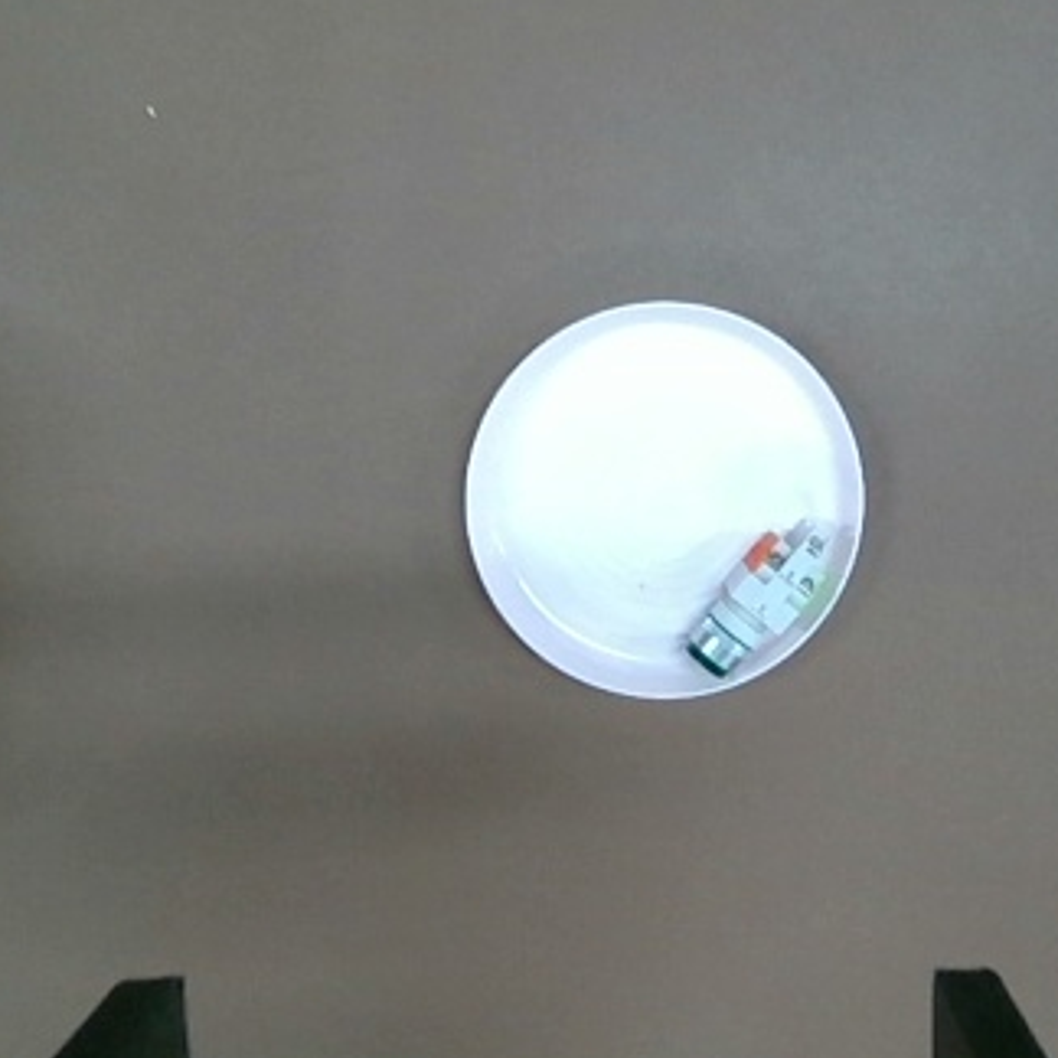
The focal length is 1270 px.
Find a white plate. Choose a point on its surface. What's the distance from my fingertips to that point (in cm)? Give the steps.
Where the fingertips would meet: at (560, 997), depth ≈ 16.4 cm
White plate: at (661, 435), depth ≈ 59.8 cm
Forward = object depth − fingertip depth = 59.8 − 16.4 = 43.4 cm
Right of the fingertips ≈ 1.9 cm
Down from the fingertips ≈ -10.8 cm
Total distance = √(forward² + right² + down²) = √(43.4² + 1.9² + (-10.8)²) = 44.8 cm
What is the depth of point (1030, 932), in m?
0.630
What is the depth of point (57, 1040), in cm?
63.4
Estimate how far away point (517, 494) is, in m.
0.599
